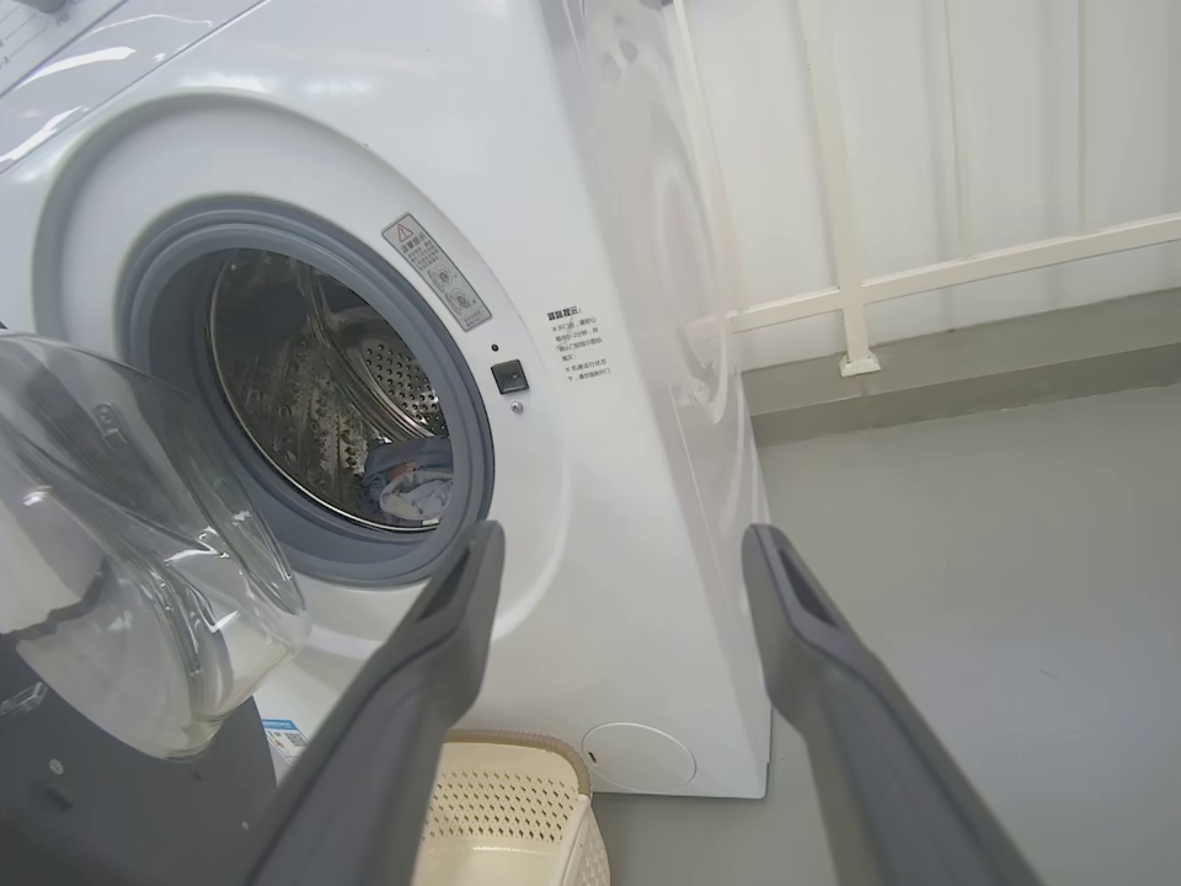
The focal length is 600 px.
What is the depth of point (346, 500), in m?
0.77
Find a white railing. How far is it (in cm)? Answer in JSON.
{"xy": [1068, 244], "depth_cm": 106.6}
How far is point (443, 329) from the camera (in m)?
0.42
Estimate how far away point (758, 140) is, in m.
1.13
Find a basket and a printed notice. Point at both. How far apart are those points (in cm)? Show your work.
Basket: pixel (511, 834), depth ≈ 63.0 cm
Printed notice: pixel (406, 235), depth ≈ 39.0 cm
Difference across the image ≈ 52.9 cm
Depth difference = 63.0 - 39.0 = 24.0 cm
Straight-line distance = √(difference across the image² + depth difference²) = √(52.9² + 24.0²) = 58.1 cm
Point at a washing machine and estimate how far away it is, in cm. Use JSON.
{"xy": [346, 207], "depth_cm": 39.0}
